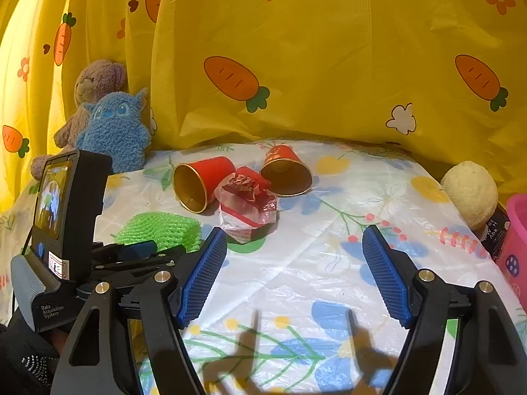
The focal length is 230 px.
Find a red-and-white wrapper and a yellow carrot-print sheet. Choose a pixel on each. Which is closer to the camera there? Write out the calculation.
Red-and-white wrapper: pixel (248, 206), depth: about 24.5 cm
Yellow carrot-print sheet: pixel (440, 45), depth: about 35.1 cm
Comparison: 24.5 < 35.1
Closer to the camera: red-and-white wrapper
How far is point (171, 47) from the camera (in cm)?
32.6
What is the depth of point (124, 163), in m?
0.376
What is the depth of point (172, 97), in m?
0.378
